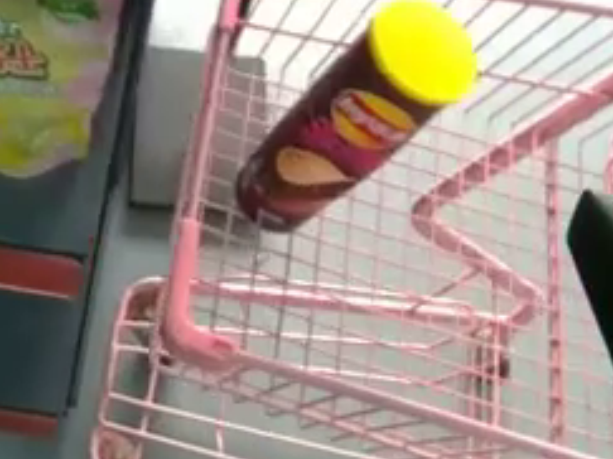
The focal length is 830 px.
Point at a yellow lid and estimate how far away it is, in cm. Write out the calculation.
Position in the image: (422, 46)
Endpoints: (382, 8), (466, 92)
Size in the image = sqrt((466 - 382)**2 + (92 - 8)**2) = 119 px
Real size ~ 6.7 cm
Distance from the camera = focal length * real size / size in the image = 830 * 6.7 / 119 = 46.7 cm
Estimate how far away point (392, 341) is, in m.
1.26
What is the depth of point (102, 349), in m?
1.16
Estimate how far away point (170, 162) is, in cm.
132.0
